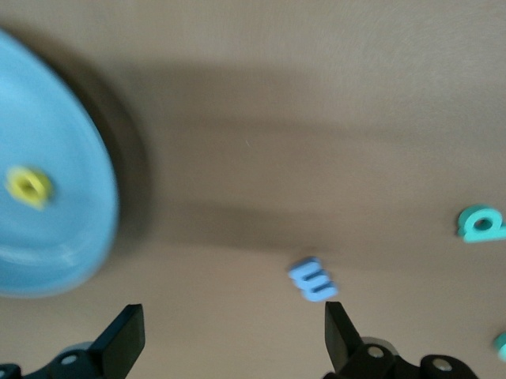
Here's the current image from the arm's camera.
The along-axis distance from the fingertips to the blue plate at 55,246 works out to 8.1 cm.
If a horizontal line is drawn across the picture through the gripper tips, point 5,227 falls above it.
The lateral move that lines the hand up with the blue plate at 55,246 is 15.0 cm to the left.
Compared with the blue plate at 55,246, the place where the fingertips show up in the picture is lower.
